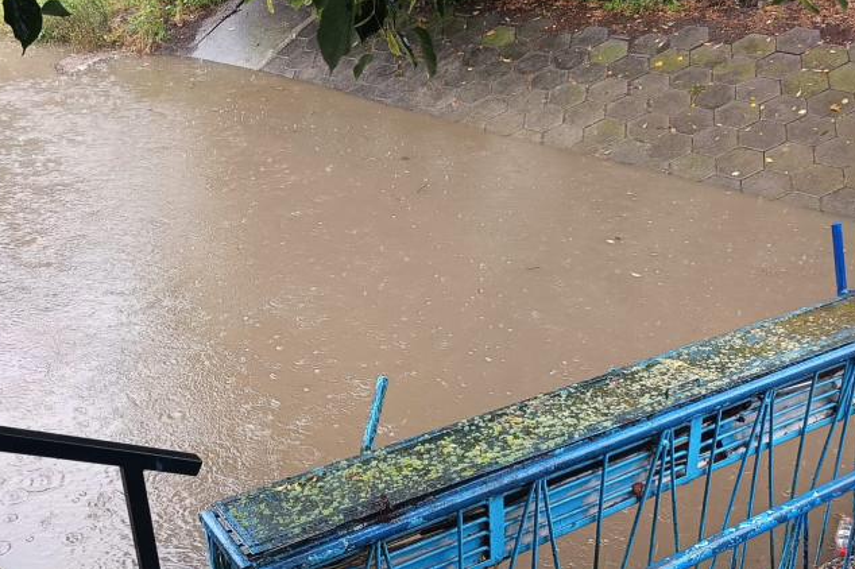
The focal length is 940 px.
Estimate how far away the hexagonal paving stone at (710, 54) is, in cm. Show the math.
Edges: (690, 54), (730, 57)
Real size ≈ 35.0 cm
Apparent size = √((730 − 690)² + (57 − 54)²) = 40 px
Distance = focal length × real size / apparent size = 940 × 35.0 / 40 = 822.5 cm
